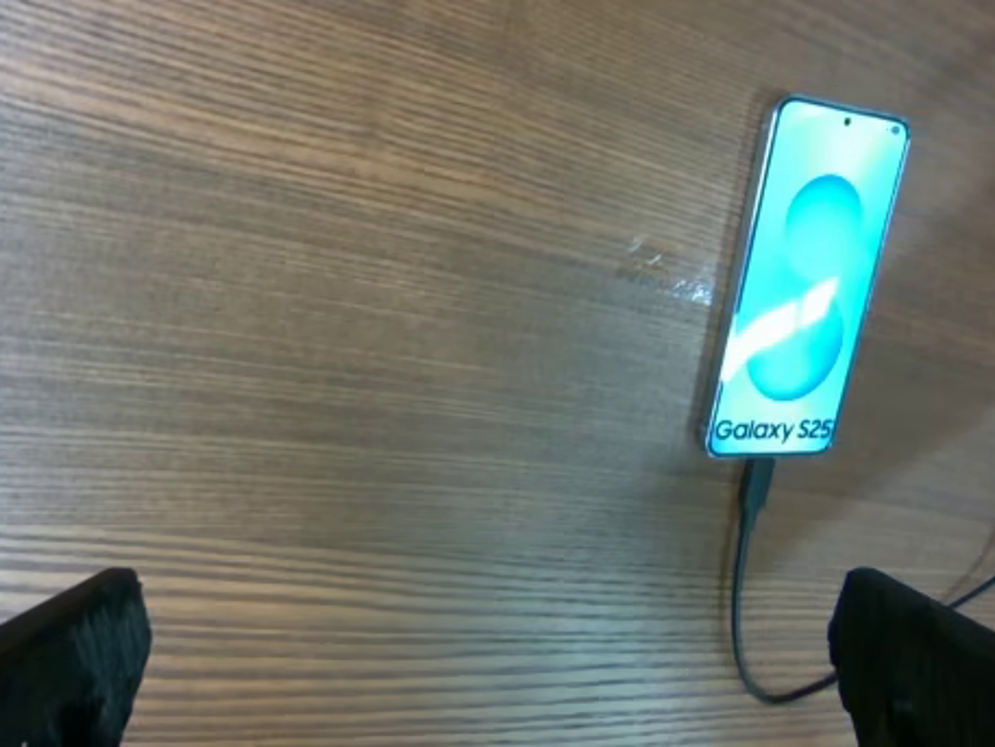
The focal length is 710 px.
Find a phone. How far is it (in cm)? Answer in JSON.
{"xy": [834, 144], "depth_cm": 27.3}
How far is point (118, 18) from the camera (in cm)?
18.6
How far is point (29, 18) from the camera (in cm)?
17.9
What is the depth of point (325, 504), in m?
0.24
